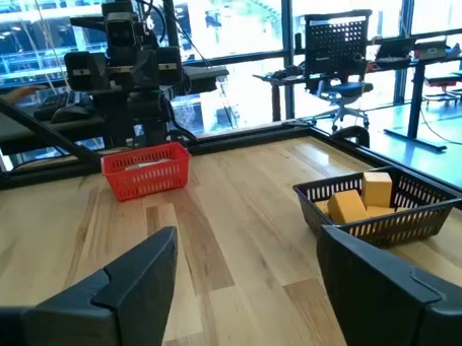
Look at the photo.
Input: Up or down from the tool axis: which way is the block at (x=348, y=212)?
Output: Down
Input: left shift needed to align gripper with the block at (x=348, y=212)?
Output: No
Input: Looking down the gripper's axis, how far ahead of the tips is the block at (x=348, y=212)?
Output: 24.6 cm
